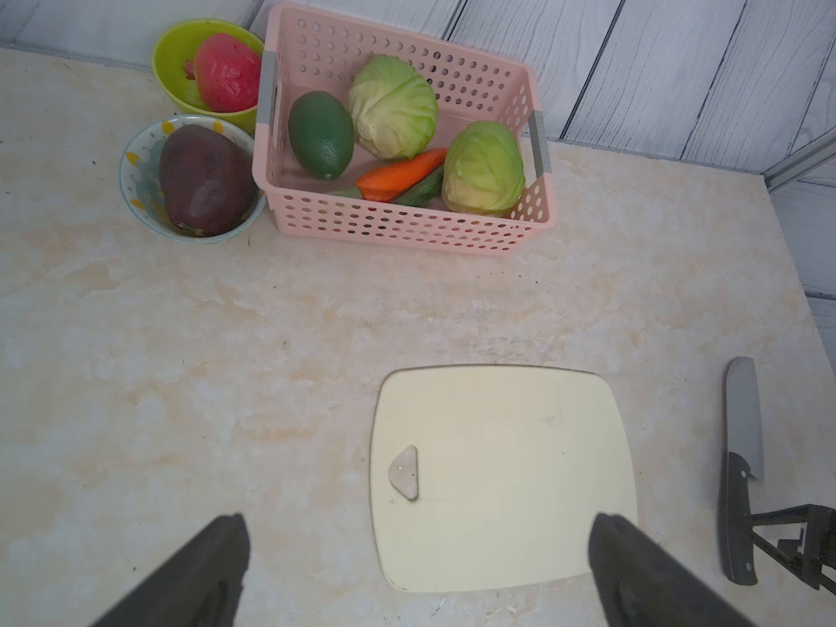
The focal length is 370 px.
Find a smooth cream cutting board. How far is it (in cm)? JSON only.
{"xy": [518, 435], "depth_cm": 38.5}
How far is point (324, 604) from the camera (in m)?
0.303
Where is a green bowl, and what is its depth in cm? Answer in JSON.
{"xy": [177, 43], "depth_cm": 37.8}
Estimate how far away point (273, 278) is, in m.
0.369
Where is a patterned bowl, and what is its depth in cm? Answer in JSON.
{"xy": [140, 160], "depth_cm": 32.6}
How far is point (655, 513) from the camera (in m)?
0.404
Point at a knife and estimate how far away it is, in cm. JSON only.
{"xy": [742, 460], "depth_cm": 43.0}
